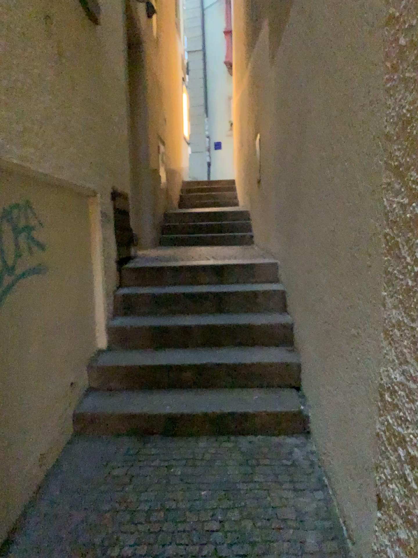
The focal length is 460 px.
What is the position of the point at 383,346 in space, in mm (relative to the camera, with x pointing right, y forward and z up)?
(518, 1374, -218)

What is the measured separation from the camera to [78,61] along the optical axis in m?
2.90

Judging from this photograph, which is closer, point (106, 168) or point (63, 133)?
point (63, 133)

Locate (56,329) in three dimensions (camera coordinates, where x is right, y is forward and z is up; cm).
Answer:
(-84, 256, -31)

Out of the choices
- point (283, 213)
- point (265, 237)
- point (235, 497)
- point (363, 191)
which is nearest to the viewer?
point (363, 191)

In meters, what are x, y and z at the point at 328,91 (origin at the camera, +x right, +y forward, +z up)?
(0.50, 1.91, 0.75)

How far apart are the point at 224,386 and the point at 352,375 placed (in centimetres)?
134

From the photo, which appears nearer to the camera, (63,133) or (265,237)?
(63,133)

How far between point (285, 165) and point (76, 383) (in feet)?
6.39

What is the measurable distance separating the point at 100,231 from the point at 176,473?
1.94 meters

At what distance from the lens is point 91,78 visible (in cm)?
325

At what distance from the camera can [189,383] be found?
2912 mm

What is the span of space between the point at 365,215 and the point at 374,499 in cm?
87

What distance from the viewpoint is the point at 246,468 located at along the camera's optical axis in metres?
2.23

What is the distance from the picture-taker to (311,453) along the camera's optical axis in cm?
232

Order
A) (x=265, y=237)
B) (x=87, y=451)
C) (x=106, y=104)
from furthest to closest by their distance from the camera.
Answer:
(x=265, y=237), (x=106, y=104), (x=87, y=451)

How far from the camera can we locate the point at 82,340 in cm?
310

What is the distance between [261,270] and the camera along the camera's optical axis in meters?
3.77

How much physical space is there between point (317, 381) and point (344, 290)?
70 centimetres

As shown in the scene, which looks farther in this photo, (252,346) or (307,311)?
(252,346)

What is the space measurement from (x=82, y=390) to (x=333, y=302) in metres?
1.76

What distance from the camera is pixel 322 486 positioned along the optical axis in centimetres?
208

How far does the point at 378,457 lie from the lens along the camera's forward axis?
1.38 meters
